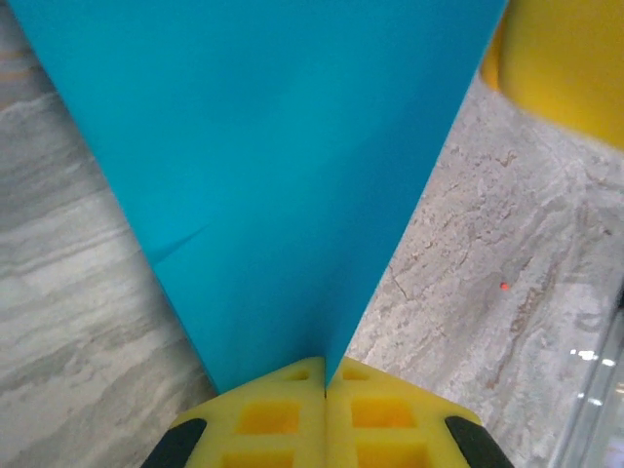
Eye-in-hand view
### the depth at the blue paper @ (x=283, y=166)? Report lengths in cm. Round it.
Depth: 8 cm.

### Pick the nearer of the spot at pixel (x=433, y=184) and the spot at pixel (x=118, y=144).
I'd say the spot at pixel (x=118, y=144).

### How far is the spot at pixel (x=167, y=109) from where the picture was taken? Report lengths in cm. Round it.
It's about 7 cm away.

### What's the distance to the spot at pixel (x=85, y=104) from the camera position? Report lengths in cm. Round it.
The camera is 6 cm from the spot at pixel (x=85, y=104).

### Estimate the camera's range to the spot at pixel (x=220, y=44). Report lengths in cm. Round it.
Estimated at 7 cm.

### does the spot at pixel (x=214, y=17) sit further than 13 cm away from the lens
no

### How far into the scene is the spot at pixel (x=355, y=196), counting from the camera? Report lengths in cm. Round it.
It's about 8 cm away.

